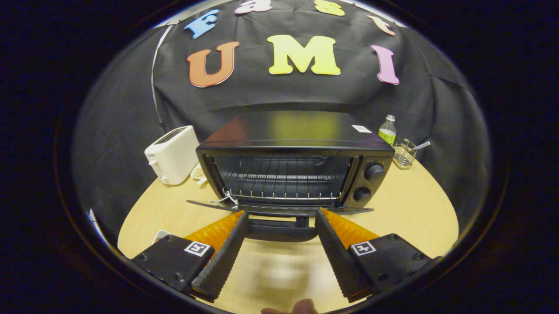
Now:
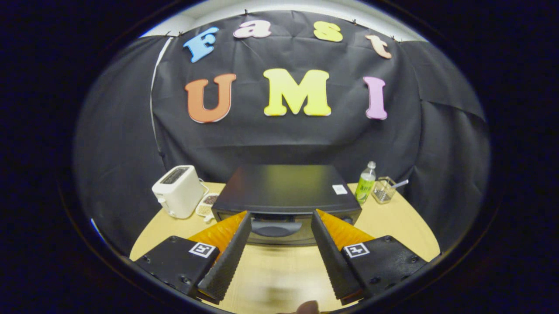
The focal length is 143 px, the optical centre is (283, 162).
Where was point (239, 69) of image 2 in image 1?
[242, 37]
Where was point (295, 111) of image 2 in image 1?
[302, 70]
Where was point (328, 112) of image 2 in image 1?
[338, 72]
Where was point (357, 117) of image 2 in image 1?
[368, 78]
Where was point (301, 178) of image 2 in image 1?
[312, 120]
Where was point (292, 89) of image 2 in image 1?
[298, 50]
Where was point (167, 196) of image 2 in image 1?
[159, 155]
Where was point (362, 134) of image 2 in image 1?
[375, 97]
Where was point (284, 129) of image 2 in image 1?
[291, 87]
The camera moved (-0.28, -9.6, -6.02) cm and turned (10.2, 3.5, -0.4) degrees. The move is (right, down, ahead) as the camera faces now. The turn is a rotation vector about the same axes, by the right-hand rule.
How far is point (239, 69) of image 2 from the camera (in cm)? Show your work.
In image 1: (242, 37)
Lens distortion: too large to triangulate
Estimated depth ≈ 59.7 cm
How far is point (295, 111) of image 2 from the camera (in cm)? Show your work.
In image 1: (302, 70)
Lens distortion: too large to triangulate
Estimated depth ≈ 67.9 cm
